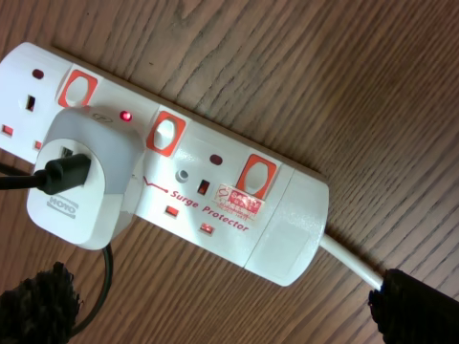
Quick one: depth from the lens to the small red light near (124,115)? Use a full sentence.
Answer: The small red light near (124,115) sits 16.9 cm from the camera.
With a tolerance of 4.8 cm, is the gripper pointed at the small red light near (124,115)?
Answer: Nope.
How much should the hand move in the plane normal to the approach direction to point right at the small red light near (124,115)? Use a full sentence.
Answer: To center the small red light near (124,115) on the tool axis, the gripper moves 5.9 cm to the left and 2.9 cm up.
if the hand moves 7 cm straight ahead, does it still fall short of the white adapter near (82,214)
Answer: Nope.
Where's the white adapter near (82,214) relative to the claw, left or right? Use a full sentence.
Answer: In this image, the white adapter near (82,214) sits on the gripper's left.
